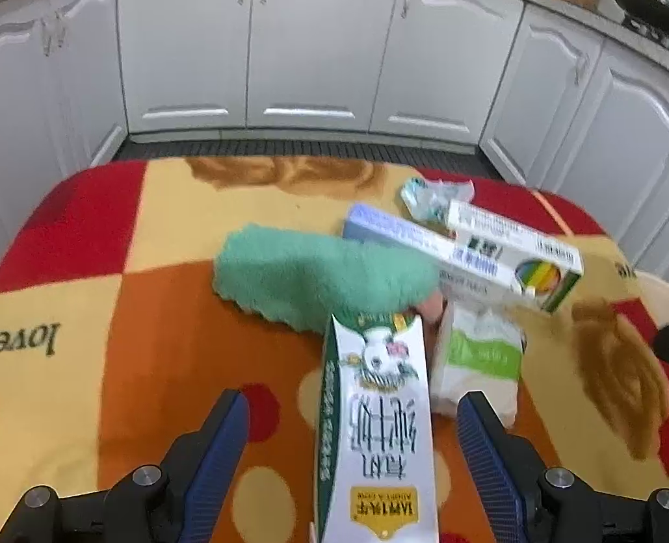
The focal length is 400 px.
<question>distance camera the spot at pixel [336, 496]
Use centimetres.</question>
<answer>approximately 13.3 cm</answer>
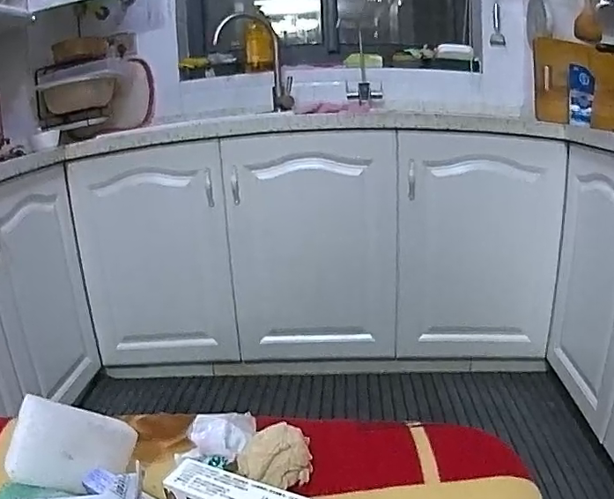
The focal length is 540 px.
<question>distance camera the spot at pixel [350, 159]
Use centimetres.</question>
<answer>approximately 141.1 cm</answer>
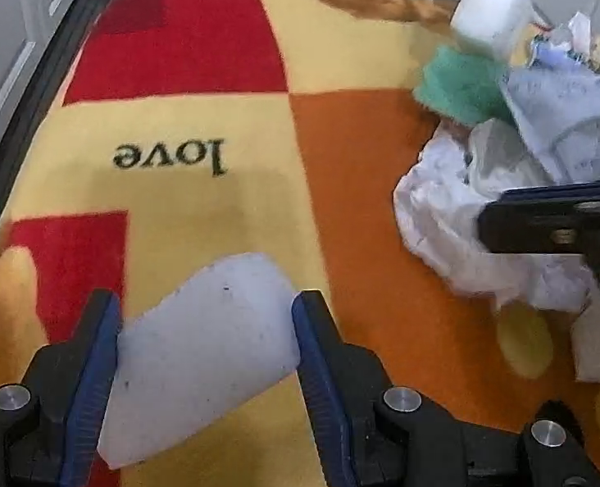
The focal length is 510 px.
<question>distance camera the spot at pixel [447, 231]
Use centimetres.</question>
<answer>approximately 20.7 cm</answer>
